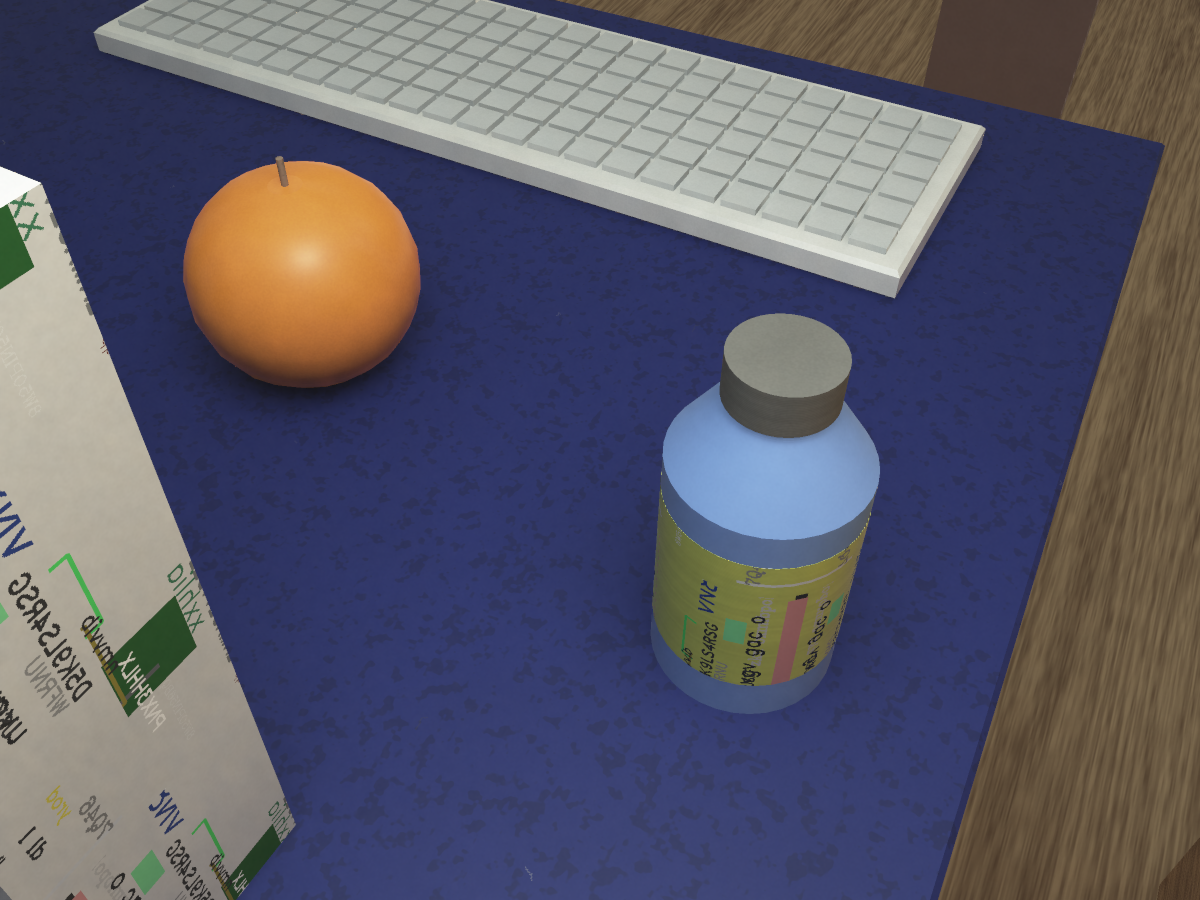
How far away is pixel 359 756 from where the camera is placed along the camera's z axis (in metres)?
0.32

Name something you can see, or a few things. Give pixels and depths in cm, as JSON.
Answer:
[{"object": "keyboard", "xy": [589, 119], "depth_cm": 53.0}]

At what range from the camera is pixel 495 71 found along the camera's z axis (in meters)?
0.56

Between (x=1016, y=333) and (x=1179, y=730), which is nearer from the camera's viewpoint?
(x=1016, y=333)

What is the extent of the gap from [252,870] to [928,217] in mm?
360

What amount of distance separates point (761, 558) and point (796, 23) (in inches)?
76.46

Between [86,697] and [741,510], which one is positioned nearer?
[86,697]

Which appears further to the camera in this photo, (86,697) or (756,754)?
(756,754)

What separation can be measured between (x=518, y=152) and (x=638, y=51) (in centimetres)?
10.6

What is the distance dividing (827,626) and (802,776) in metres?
0.04

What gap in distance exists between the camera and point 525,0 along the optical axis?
0.65 m

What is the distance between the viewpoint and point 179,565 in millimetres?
223

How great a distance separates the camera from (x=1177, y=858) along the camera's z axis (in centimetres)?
96.9

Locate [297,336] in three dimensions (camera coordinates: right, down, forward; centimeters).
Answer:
(-10.1, -3.8, 38.1)

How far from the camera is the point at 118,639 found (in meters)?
0.21

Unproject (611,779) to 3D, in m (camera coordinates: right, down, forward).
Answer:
(0.003, 0.091, 0.318)

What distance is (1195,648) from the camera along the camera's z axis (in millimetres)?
1117

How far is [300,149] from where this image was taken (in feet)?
1.78
